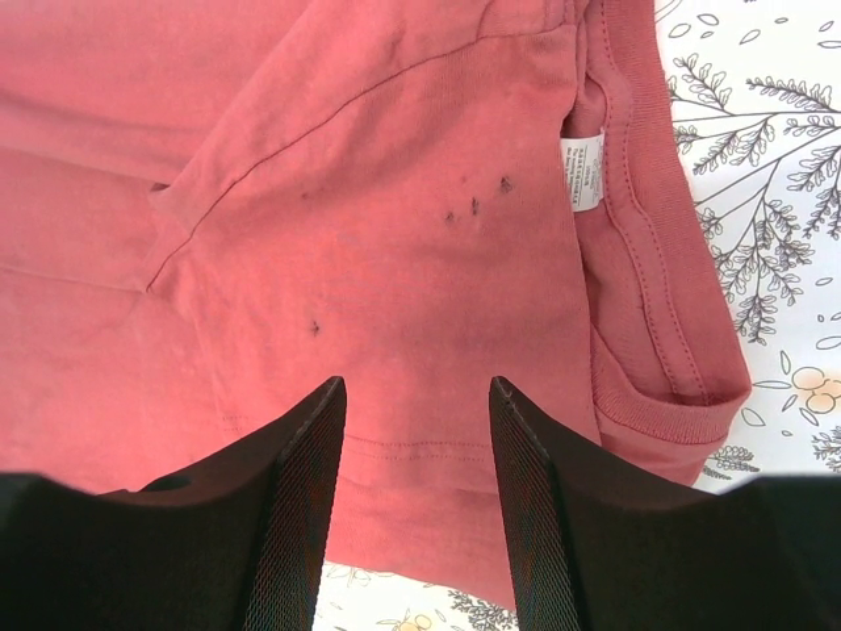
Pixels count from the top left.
Is the white label out of reach for the gripper fingertips if they can only go 5cm in a straight line?
yep
which way should the cloth at pixel (264, 200) move sideways to be horizontally centered in the image? one word please.
right
